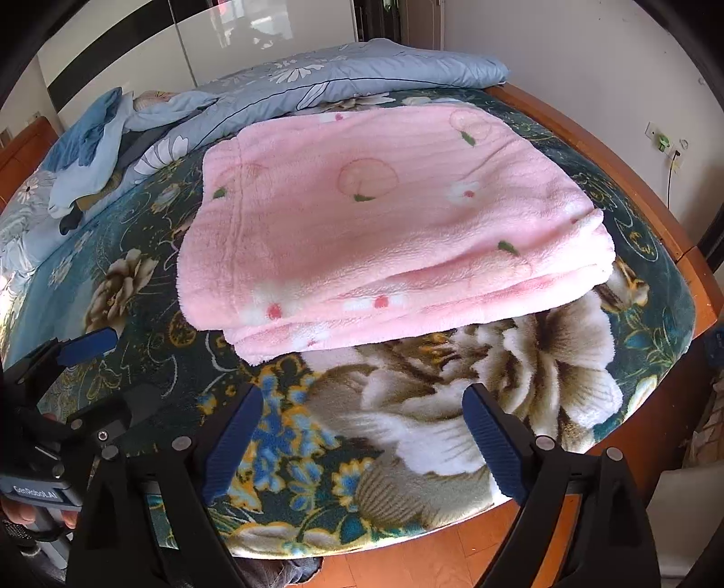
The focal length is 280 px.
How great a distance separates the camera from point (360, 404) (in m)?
0.172

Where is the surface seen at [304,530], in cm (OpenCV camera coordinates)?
(-3.7, 14.3, 13.7)

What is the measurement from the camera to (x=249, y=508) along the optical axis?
0.143 meters

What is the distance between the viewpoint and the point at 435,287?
0.457ft

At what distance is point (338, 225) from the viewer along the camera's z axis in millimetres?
142

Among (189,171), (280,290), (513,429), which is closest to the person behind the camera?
(513,429)

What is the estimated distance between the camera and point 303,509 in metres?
0.143

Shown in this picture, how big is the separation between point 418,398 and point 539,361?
92 millimetres

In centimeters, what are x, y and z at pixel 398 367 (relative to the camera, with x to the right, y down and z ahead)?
(2.5, 3.7, 18.0)

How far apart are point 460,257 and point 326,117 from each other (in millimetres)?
162

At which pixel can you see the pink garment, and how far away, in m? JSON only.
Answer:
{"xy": [385, 235], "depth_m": 0.135}

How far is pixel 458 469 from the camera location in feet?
0.482

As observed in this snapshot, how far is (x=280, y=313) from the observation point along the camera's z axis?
0.416ft

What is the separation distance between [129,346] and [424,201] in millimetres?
301

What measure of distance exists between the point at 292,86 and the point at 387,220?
1.588ft

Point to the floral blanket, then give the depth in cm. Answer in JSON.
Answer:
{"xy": [453, 407], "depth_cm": 16.3}

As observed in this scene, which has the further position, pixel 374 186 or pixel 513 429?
pixel 374 186

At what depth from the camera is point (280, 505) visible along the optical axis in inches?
5.69

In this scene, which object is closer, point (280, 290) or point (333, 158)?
point (280, 290)
